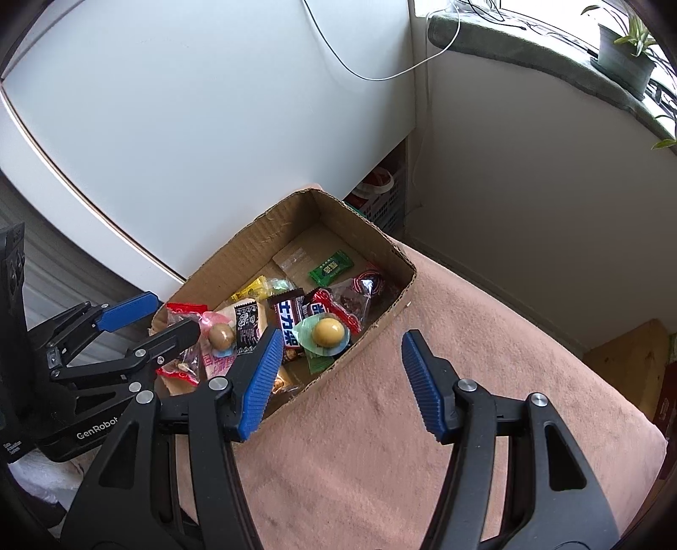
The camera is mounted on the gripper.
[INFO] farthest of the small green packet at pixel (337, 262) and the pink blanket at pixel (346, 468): the small green packet
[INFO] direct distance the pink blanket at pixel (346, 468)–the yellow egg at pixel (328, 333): 14.1 cm
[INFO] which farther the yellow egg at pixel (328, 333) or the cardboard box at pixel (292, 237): the cardboard box
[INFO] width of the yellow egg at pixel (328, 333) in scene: 2.6 cm
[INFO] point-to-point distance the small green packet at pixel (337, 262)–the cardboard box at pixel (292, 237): 7.1 cm
